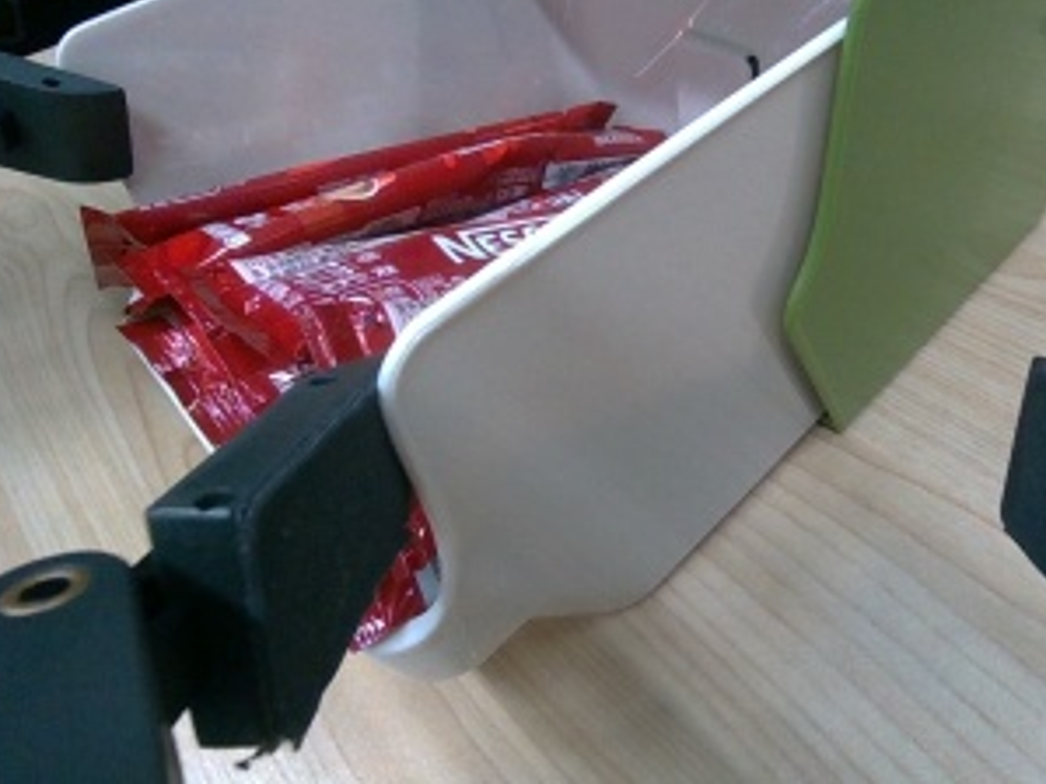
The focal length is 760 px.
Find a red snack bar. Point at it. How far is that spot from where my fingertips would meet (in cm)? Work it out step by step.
Where the fingertips would meet: pixel (692, 407), depth ~ 11.2 cm
Red snack bar: pixel (488, 176), depth ~ 20.0 cm
Forward = object depth - fingertip depth = 20.0 - 11.2 = 8.8 cm
Right of the fingertips ~ -4.7 cm
Down from the fingertips ~ -5.6 cm
Distance = sqrt(forward**2 + right**2 + down**2) = sqrt(8.8**2 + (-4.7)**2 + (-5.6)**2) = 11.4 cm
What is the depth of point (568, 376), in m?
0.096
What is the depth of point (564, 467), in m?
0.108
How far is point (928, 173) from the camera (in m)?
0.159
